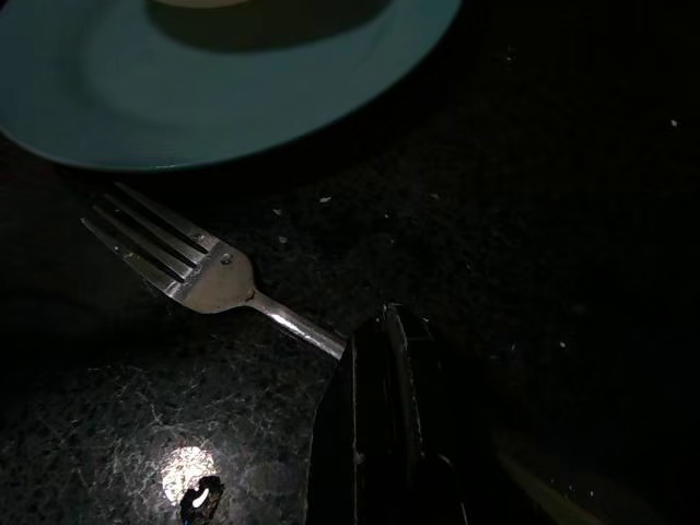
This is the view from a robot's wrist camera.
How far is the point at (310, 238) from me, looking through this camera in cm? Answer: 13.3 centimetres
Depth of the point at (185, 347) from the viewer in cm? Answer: 12.0 centimetres
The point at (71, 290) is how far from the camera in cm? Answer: 13.7 centimetres
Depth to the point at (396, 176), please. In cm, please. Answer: 14.4 centimetres
